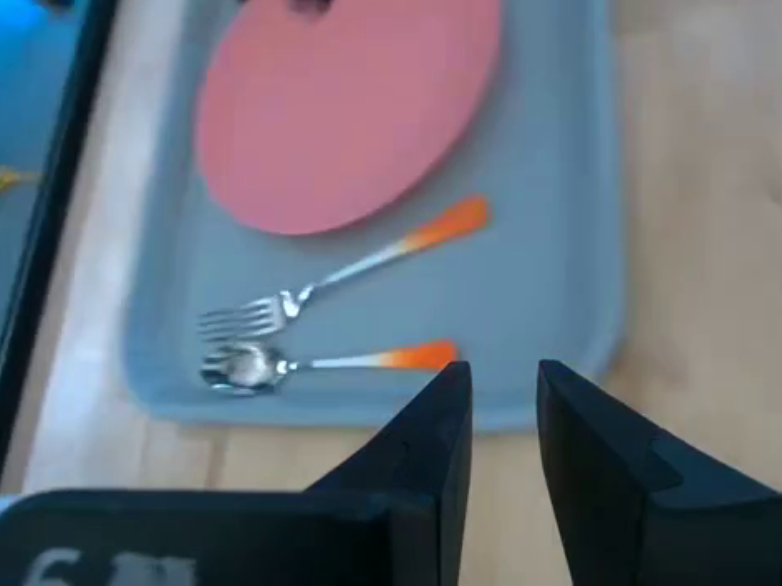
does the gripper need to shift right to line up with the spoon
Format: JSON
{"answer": false}
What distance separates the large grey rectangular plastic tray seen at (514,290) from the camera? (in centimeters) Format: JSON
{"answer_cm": 30.1}
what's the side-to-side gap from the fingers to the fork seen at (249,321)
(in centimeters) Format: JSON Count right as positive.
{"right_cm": -15.2}
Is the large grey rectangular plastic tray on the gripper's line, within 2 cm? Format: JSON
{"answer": false}
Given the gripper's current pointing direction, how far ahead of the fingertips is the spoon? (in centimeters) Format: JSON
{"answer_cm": 22.3}
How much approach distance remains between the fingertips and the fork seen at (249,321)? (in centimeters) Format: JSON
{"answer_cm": 24.8}
